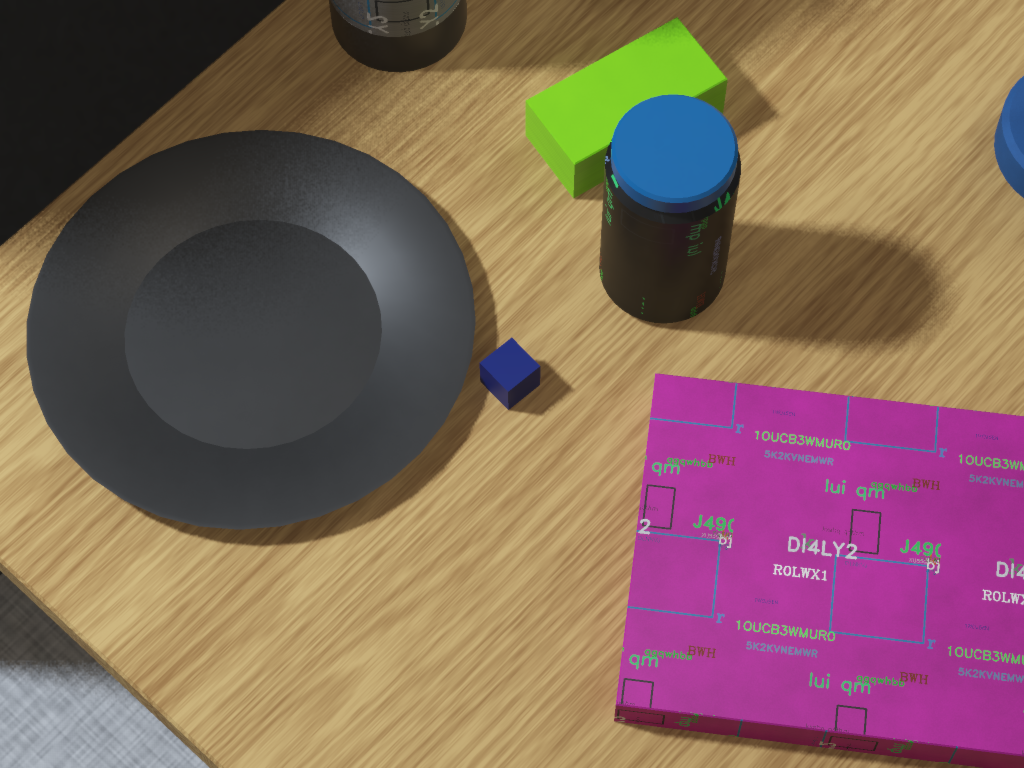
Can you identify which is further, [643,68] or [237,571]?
[643,68]

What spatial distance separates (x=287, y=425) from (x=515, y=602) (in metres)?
0.174

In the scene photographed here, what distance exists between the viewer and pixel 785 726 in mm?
1320

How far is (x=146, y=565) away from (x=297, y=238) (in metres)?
0.228

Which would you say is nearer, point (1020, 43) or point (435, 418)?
point (435, 418)

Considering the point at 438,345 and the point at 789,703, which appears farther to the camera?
the point at 438,345

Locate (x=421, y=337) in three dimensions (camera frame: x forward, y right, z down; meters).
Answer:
(1.446, -0.054, -0.028)

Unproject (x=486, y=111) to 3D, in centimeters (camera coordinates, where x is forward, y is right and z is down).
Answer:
(152.8, -1.6, -17.3)

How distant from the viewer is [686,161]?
1341 mm

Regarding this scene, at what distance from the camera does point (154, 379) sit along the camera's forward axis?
4.732ft

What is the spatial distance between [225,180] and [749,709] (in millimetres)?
465

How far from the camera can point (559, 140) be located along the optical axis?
147.0 centimetres

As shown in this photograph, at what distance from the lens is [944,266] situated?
1477 millimetres

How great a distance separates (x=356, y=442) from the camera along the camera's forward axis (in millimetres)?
1416

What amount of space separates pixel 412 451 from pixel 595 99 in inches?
9.92

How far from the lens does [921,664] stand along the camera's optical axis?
1.334 m

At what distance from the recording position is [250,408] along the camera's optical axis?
1434mm
